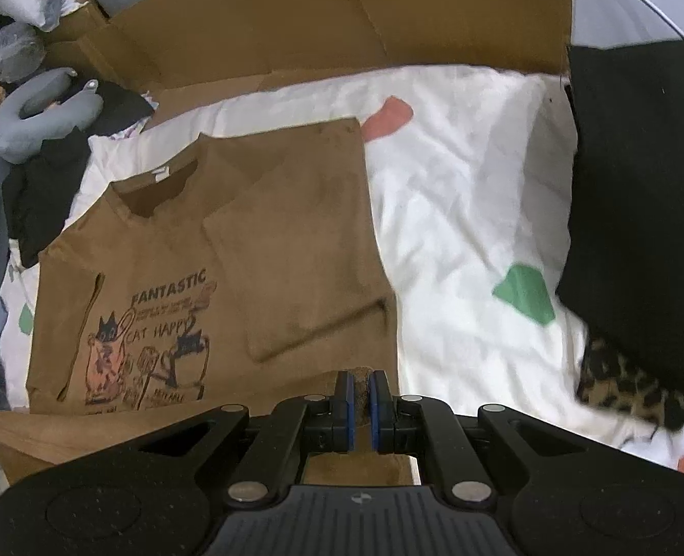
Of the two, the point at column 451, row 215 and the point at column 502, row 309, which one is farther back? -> point at column 451, row 215
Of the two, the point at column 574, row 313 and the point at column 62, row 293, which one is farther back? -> point at column 62, row 293
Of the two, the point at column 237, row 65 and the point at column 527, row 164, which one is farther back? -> point at column 237, row 65
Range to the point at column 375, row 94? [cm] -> 41.4
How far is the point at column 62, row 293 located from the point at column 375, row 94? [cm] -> 52.3
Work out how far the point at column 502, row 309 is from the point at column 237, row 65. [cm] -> 58.1
